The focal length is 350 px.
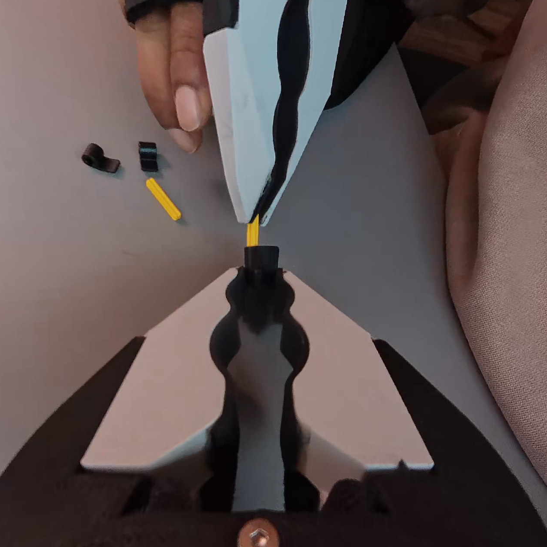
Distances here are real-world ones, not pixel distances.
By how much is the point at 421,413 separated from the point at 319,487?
0.087 feet

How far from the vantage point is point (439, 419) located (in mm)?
72

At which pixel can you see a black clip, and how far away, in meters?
(147,156), 0.174 meters

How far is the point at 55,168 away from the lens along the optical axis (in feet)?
0.523

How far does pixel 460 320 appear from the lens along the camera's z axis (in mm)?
203

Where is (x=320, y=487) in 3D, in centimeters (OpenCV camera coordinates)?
(1.0, 4.6, 7.1)

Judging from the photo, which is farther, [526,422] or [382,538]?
[526,422]

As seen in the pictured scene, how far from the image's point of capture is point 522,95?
201 mm

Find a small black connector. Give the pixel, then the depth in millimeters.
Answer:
(262,255), 149 millimeters

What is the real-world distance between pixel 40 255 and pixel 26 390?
0.177 feet

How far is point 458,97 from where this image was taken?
0.323 metres

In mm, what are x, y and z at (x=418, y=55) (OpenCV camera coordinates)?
(164, -245, 431)

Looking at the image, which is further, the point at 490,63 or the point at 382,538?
the point at 490,63

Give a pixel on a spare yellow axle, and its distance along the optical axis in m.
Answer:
[163, 199], 0.167 m

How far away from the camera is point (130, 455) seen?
62 mm

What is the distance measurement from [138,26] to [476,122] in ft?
0.781

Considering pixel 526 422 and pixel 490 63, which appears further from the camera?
pixel 490 63

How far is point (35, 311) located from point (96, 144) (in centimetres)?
8.1

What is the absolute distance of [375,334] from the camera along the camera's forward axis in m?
0.180

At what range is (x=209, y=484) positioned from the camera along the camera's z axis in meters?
0.125
